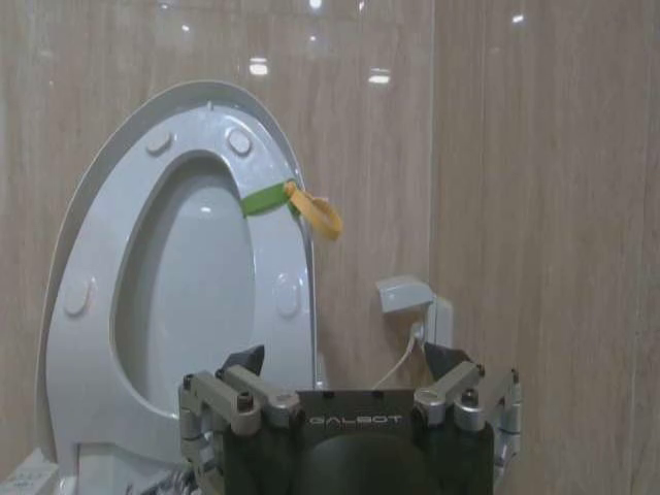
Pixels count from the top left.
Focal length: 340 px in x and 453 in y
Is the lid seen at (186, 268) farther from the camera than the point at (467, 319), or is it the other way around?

point at (467, 319)

